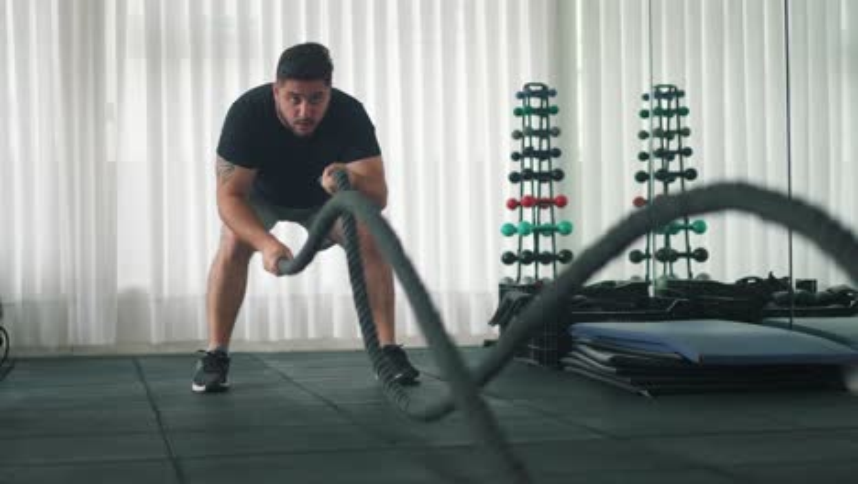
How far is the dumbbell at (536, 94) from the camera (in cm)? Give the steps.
Endpoints: (515, 95), (556, 93)
Actual span ≈ 16.0 cm
Span in the image = sqrt((556 - 515)^2 + (95 - 93)^2) = 41 px
Focal length ≈ 1140 px
Distance = focal length * actual span / span in the image = 1140 * 16.0 / 41 = 444.9 cm
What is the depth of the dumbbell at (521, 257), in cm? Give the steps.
Endpoints: (500, 257), (536, 256)
Actual span ≈ 13.6 cm
Span in the image = sqrt((536 - 500)^2 + (257 - 256)^2) = 36 px
Distance = focal length * actual span / span in the image = 1140 * 13.6 / 36 = 430.7 cm
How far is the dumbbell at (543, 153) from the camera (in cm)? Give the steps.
Endpoints: (520, 153), (561, 153)
Actual span ≈ 15.9 cm
Span in the image = 561 - 520 = 41 px
Distance = focal length * actual span / span in the image = 1140 * 15.9 / 41 = 442.1 cm
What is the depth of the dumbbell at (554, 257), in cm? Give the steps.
Endpoints: (536, 257), (573, 256)
Actual span ≈ 14.0 cm
Span in the image = sqrt((573 - 536)^2 + (257 - 256)^2) = 37 px
Distance = focal length * actual span / span in the image = 1140 * 14.0 / 37 = 431.4 cm
